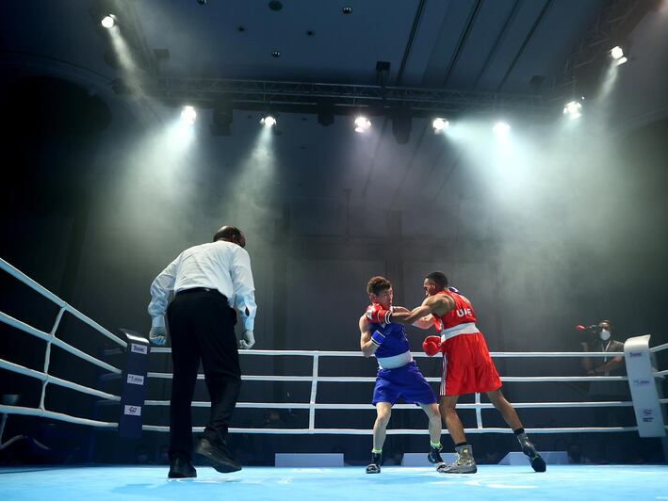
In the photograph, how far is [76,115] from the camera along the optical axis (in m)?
7.45

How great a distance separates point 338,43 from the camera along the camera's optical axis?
6008 mm

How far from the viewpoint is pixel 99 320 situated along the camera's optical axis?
8.99m

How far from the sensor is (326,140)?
804cm

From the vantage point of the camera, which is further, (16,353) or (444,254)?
(444,254)

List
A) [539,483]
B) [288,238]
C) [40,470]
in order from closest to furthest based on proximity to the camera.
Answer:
[539,483]
[40,470]
[288,238]

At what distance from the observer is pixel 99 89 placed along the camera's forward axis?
7.00 metres

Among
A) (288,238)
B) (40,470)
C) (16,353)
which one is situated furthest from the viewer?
(288,238)

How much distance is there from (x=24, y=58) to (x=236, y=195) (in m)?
4.13

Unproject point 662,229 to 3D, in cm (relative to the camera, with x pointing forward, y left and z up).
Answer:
(769, -521, 34)

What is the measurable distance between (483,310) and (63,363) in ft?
26.4

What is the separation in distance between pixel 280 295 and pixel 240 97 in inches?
173

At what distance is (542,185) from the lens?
8.71 metres

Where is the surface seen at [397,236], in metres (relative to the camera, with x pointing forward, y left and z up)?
(10.40, -1.35, 0.29)

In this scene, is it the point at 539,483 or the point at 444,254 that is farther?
the point at 444,254

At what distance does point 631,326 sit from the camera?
320 inches

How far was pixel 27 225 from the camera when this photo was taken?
8500 millimetres

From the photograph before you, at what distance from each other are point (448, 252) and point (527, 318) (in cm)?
211

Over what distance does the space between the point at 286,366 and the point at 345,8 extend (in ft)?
21.7

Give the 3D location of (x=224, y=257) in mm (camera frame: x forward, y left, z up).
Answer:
(2491, 556, -36)

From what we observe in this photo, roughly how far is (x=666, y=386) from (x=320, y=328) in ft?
19.4

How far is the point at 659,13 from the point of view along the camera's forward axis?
5.62m

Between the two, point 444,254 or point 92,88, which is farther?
point 444,254
